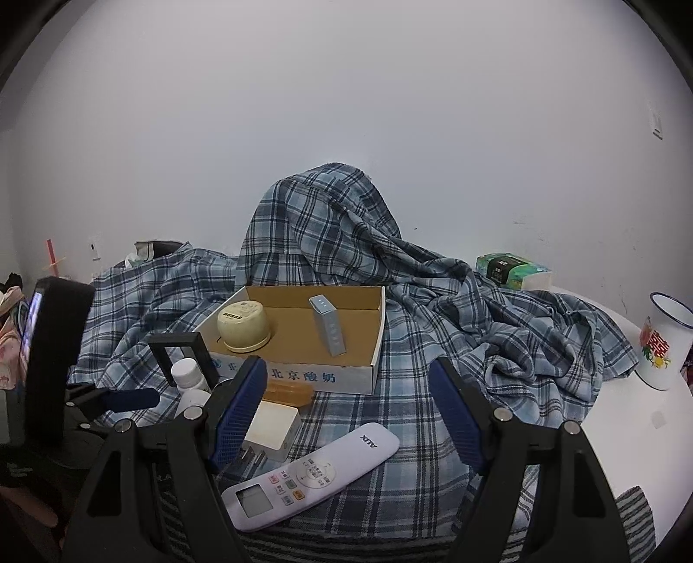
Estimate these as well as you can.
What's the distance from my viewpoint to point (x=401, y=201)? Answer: In camera coordinates, point (x=401, y=201) has a depth of 21.1 in.
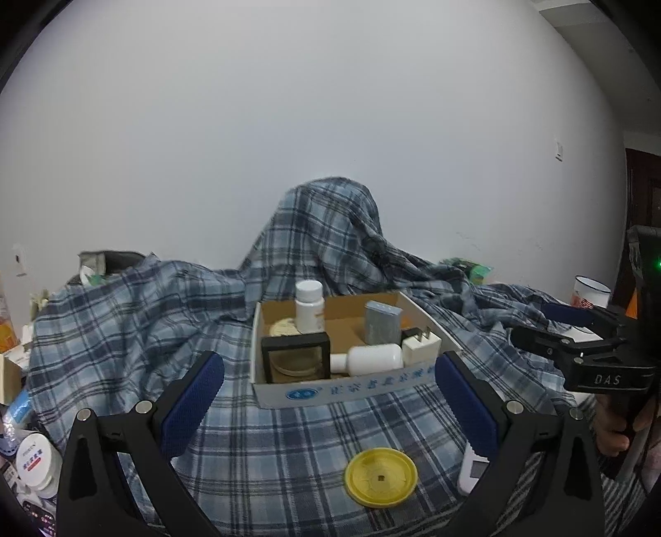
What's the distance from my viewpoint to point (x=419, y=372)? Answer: In camera coordinates, point (x=419, y=372) has a depth of 10.2 in.
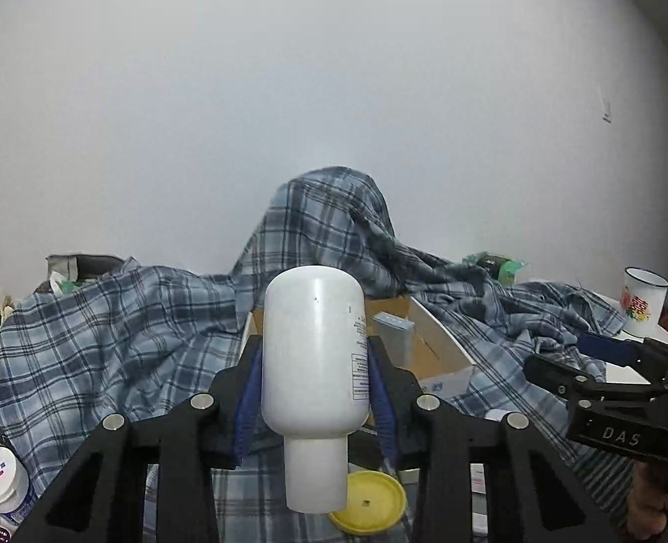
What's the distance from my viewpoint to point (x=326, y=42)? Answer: In camera coordinates, point (x=326, y=42) has a depth of 19.0 in.
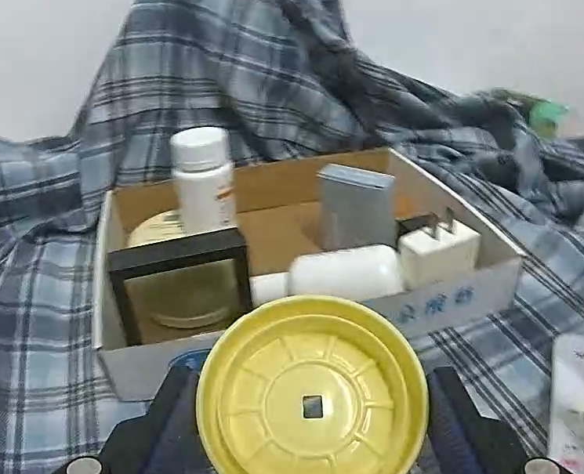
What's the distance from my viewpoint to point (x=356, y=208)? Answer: In camera coordinates, point (x=356, y=208) has a depth of 12.2 in.
